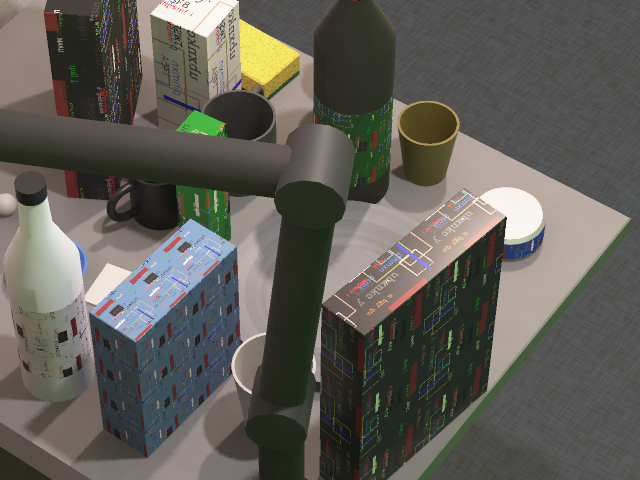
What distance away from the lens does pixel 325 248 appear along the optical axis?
171.1 centimetres

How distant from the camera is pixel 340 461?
2041 millimetres

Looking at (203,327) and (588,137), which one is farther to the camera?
(588,137)

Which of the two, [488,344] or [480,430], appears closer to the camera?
[488,344]

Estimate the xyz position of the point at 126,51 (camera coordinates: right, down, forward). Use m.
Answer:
(-0.220, -0.214, 2.326)

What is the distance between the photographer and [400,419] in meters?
2.030

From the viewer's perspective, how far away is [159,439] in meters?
2.108

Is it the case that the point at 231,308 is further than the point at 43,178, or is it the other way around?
the point at 231,308

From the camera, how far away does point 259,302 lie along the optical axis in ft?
7.315

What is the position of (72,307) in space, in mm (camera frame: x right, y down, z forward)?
(-248, 68, 2053)

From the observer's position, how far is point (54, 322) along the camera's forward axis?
2052 mm

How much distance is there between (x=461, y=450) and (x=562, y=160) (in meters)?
0.607

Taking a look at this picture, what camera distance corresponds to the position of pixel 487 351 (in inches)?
82.89

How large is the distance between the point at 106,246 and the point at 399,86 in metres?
1.264

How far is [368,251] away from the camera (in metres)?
2.284

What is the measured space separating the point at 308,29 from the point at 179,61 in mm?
1272

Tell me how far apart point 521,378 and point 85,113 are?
1066 millimetres
